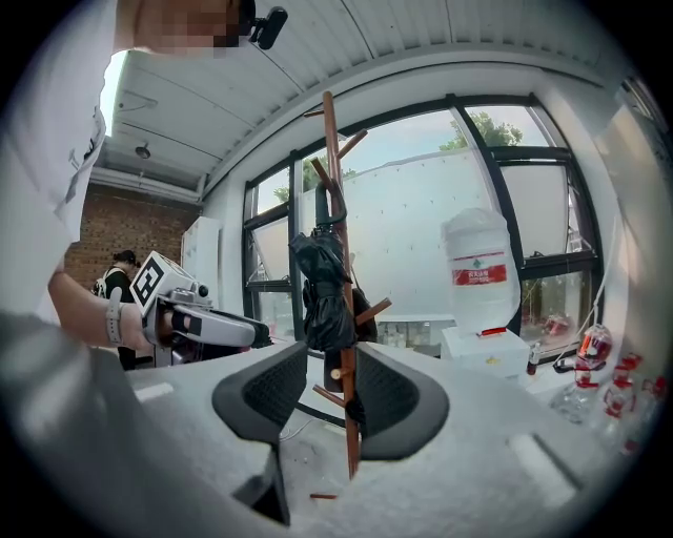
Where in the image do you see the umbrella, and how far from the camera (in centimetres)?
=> [322, 283], 26 cm
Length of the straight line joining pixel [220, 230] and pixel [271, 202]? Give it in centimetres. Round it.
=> Around 74 cm.
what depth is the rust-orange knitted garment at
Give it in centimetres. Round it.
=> Not in view.
